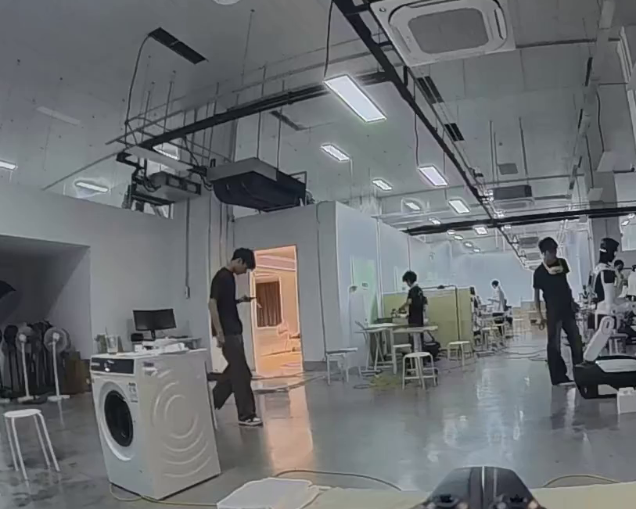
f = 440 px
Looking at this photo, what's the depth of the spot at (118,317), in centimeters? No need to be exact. 686 centimeters
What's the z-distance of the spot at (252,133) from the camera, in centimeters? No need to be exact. 782 centimeters
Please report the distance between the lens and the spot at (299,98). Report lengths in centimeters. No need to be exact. 530 centimeters
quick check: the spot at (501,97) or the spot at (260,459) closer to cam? the spot at (260,459)
